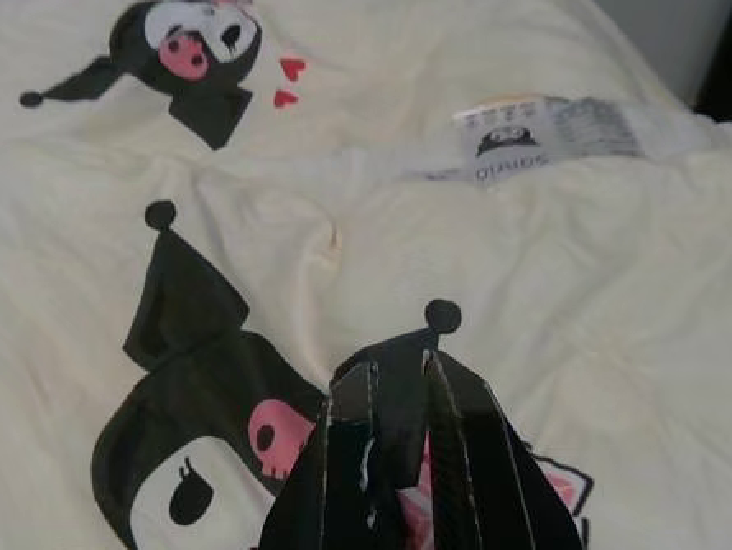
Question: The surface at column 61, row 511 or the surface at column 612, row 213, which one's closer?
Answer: surface at column 61, row 511

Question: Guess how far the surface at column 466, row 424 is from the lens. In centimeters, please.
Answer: 8.8

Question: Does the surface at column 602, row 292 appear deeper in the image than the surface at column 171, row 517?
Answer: Yes

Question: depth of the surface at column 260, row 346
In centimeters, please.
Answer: 31.8

